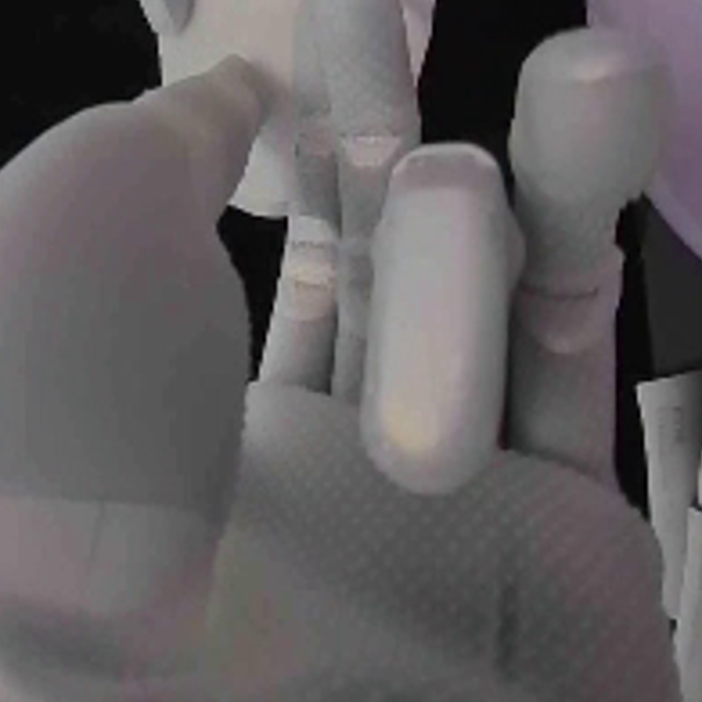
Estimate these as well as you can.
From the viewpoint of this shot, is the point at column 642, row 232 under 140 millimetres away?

no

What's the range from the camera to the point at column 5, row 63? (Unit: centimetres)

56 centimetres

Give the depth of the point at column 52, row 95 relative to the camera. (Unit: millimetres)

574 millimetres

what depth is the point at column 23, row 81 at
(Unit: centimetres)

57 centimetres

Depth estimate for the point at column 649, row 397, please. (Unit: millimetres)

325 millimetres

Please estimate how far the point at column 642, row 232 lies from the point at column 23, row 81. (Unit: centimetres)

79 centimetres

